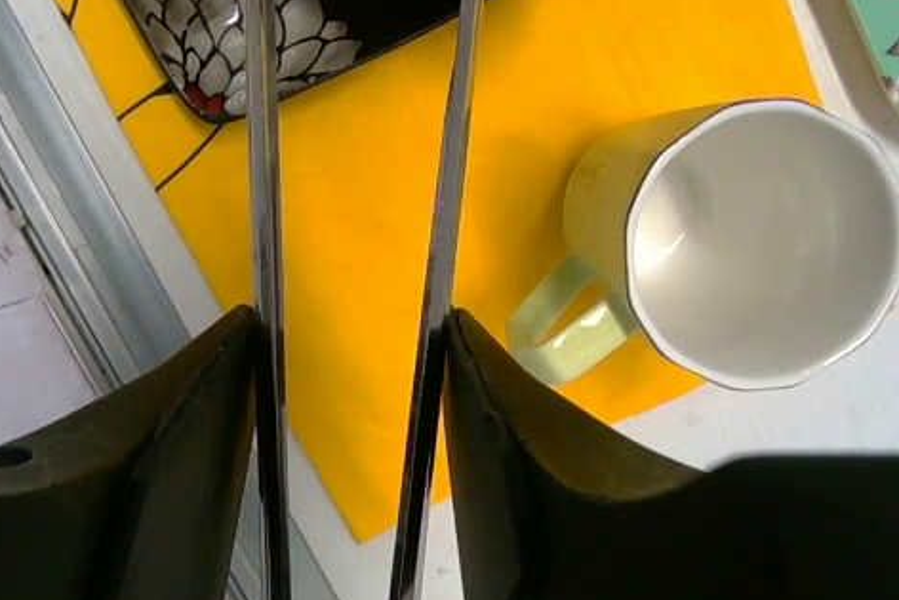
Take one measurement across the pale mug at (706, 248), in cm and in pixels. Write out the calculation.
Actual size ≈ 7.7 cm
Opposite edges: (703, 376), (711, 106)
Size in pixels = √((711 − 703)² + (376 − 106)²) = 270 px
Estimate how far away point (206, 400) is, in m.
0.101
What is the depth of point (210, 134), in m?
0.315
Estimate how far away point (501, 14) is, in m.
0.304
